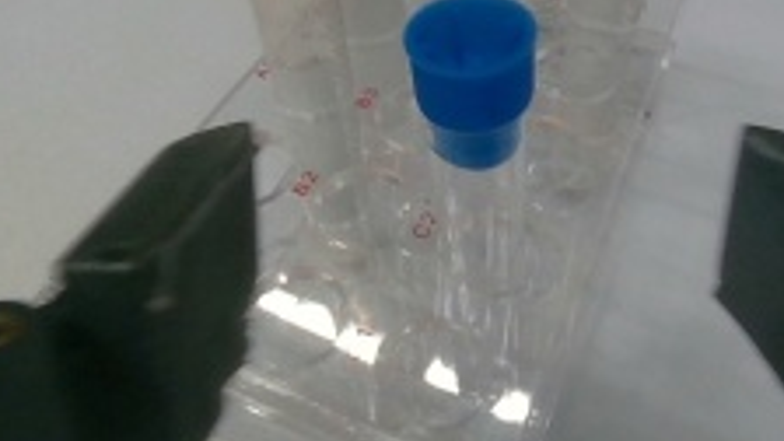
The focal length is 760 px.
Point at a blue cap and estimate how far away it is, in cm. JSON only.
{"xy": [470, 33], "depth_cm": 9.5}
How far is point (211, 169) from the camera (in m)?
0.084
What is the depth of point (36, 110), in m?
0.258
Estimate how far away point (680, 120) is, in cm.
24.2
